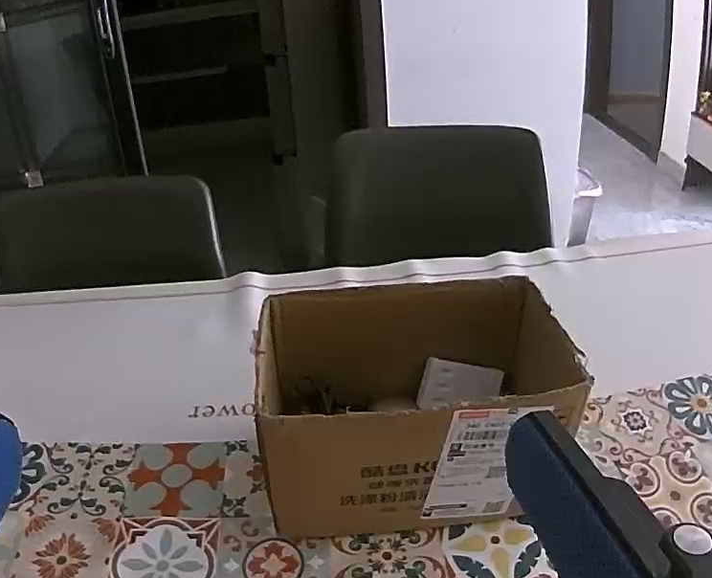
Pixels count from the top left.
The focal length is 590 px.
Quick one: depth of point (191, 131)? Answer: 341 centimetres
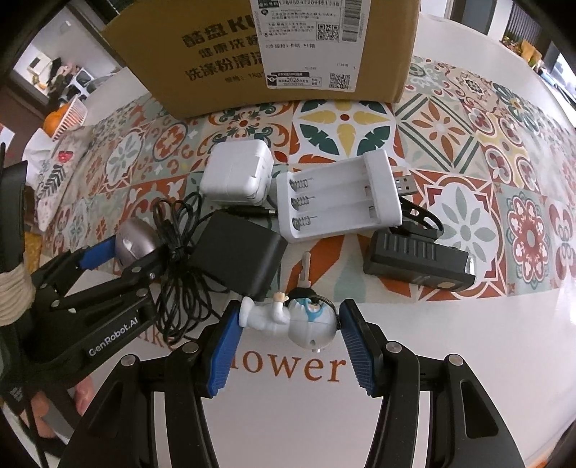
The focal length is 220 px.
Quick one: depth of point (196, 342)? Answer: 8 centimetres
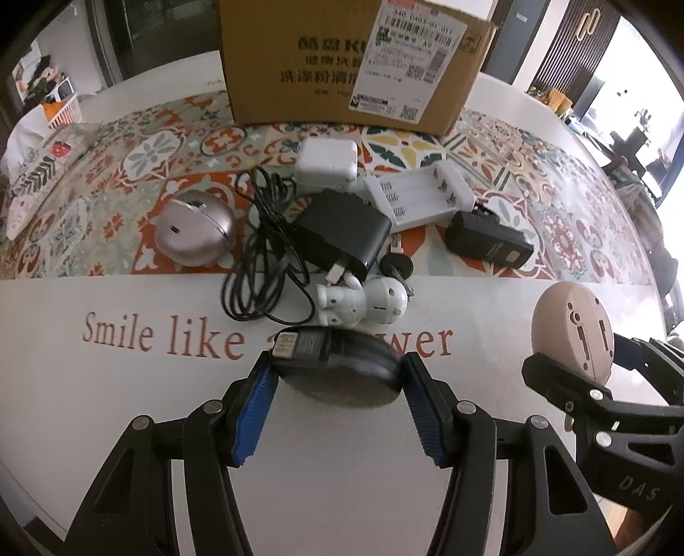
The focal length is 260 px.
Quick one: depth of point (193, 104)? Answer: 25 centimetres
